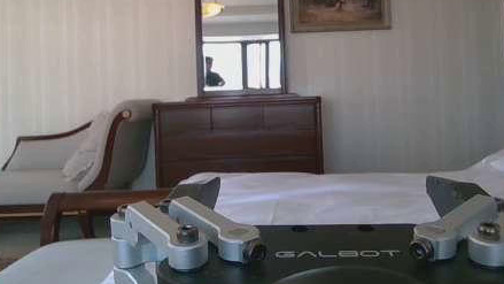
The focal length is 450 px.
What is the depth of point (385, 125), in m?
3.583
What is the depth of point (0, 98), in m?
3.482
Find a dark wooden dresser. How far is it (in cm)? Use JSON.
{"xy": [265, 132], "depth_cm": 307.8}
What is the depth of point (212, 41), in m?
3.510
